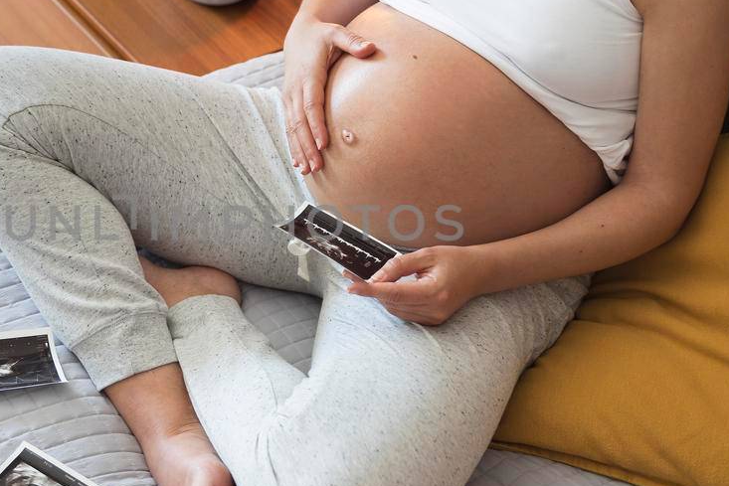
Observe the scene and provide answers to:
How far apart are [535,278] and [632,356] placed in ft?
0.42

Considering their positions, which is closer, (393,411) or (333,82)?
(393,411)

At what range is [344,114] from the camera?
148 centimetres

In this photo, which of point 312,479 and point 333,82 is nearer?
point 312,479

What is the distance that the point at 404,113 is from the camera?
4.72 feet

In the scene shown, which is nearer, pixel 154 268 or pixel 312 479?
pixel 312 479

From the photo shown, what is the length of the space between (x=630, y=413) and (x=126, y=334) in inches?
20.3

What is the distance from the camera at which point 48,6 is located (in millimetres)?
2036

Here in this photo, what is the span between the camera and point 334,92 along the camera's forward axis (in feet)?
4.93

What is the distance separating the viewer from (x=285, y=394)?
53.3 inches

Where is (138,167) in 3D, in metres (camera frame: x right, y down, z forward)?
(-0.25, -0.08, 1.48)

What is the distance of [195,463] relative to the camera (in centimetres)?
132

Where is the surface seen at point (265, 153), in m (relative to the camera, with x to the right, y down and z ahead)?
(-0.11, -0.10, 1.54)

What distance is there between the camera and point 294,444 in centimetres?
128

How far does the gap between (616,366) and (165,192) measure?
20.2 inches

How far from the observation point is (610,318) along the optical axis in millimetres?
1491

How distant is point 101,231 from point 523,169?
1.50 ft

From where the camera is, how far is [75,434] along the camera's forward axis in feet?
4.41

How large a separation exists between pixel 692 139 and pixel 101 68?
0.64 metres

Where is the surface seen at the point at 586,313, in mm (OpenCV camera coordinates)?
(240, 77, 1516)

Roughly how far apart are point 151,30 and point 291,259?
1.97ft
